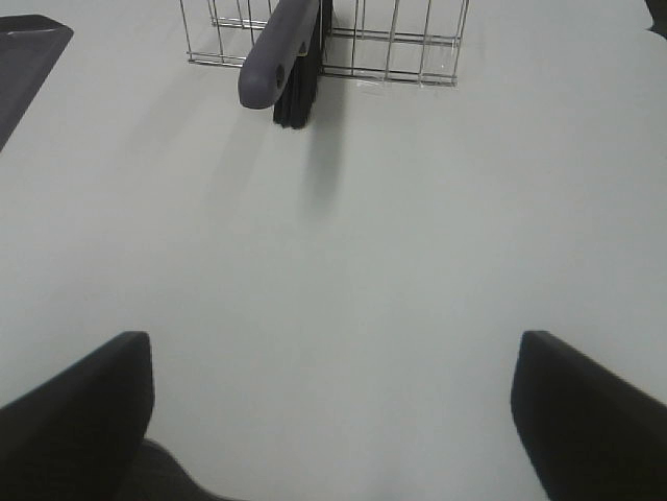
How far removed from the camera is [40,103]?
541 mm

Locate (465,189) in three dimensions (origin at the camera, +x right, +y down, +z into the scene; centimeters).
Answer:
(11.9, -3.8, 47.5)

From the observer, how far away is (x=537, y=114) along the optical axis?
543mm

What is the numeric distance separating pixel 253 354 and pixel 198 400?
1.84 inches

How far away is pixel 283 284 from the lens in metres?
0.41

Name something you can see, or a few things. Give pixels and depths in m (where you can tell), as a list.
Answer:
- brush (278, 58): 0.376 m
- wire rack (335, 42)

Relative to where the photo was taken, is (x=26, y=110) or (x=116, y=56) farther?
(x=116, y=56)

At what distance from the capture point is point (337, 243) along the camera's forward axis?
43.3 cm

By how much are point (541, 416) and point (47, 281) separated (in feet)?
1.30

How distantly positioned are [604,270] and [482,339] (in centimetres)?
12.6

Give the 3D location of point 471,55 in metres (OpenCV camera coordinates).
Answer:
(0.160, -0.204, 0.610)

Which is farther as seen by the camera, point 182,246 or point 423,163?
point 423,163

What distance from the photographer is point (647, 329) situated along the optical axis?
388 millimetres

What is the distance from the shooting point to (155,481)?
31.8 cm

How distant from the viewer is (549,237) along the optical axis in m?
0.44

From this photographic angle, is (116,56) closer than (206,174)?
No

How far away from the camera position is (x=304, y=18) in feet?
1.47

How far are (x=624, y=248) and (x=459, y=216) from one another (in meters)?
0.14
